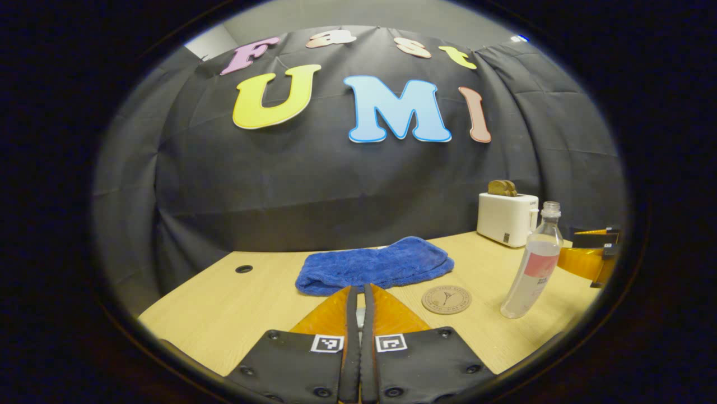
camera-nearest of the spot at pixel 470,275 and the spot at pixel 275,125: The spot at pixel 470,275.
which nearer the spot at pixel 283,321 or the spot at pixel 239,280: The spot at pixel 283,321.
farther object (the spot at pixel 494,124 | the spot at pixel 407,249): The spot at pixel 494,124.
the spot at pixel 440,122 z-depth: 55 cm.
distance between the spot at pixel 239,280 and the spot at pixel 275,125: 55 cm.
